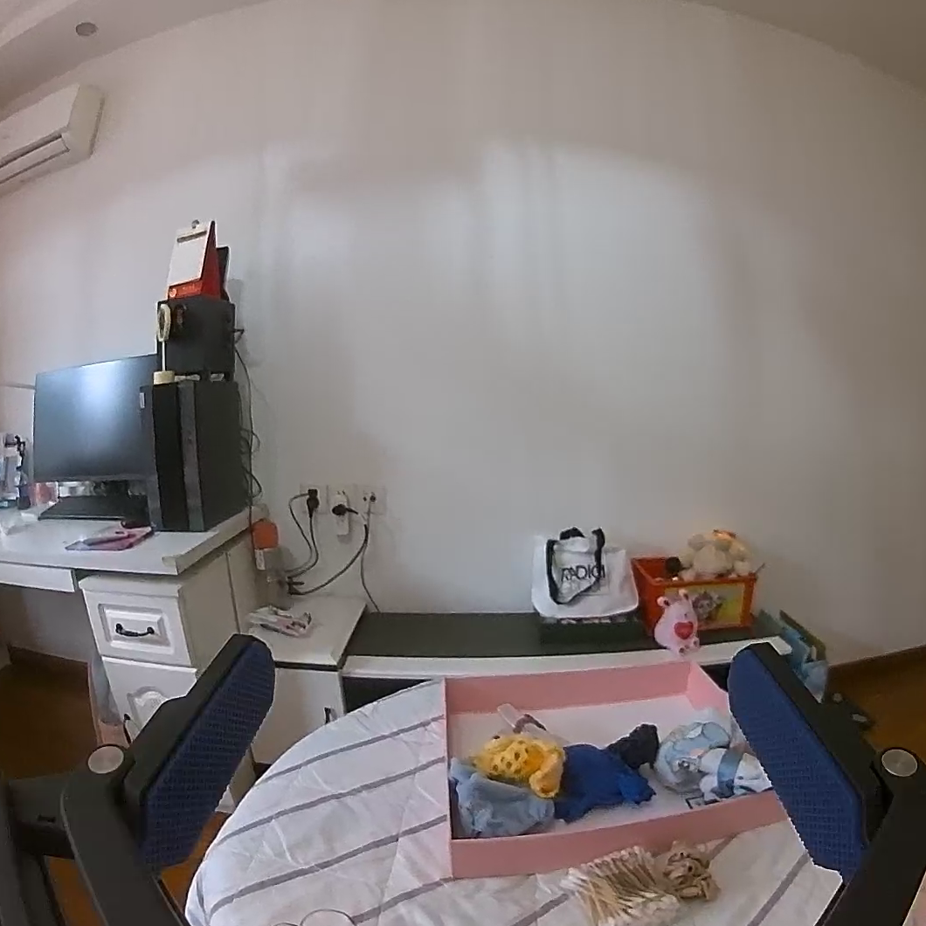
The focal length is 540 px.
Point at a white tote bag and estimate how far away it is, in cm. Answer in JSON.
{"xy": [582, 577], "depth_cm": 141.2}
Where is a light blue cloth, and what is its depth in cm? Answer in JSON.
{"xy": [494, 809], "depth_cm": 35.0}
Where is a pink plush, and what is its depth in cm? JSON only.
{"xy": [673, 632], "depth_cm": 129.6}
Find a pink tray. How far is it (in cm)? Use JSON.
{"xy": [596, 707], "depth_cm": 55.4}
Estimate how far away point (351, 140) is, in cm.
131.4
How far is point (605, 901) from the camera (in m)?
0.272
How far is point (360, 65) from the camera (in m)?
1.269
